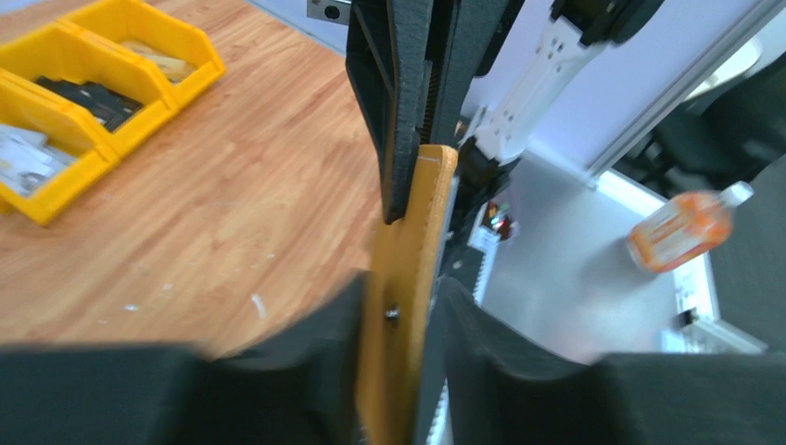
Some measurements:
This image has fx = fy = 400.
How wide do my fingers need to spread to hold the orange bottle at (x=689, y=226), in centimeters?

about 10.7 cm

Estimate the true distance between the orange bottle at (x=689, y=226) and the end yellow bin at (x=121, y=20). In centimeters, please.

about 99.1 cm

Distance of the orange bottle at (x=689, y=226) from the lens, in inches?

about 26.8 in

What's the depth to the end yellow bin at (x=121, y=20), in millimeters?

about 622 mm

